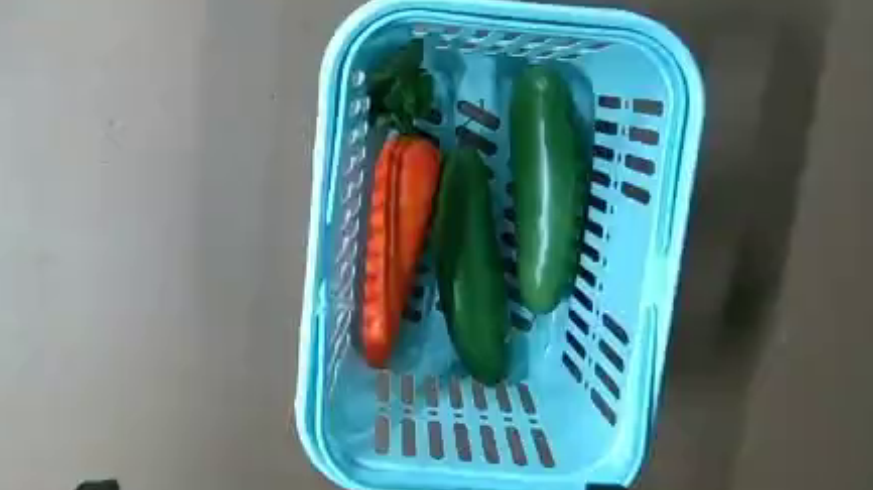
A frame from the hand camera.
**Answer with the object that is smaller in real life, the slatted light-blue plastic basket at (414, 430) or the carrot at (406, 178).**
The carrot.

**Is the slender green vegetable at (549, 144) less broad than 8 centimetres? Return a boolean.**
True

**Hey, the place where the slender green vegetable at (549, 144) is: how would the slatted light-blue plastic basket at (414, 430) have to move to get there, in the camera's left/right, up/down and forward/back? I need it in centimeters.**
9.0 centimetres to the right, then 18.1 centimetres up, then 3.2 centimetres forward.

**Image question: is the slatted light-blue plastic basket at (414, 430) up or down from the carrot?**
Down.

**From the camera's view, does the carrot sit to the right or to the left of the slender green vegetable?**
Left.

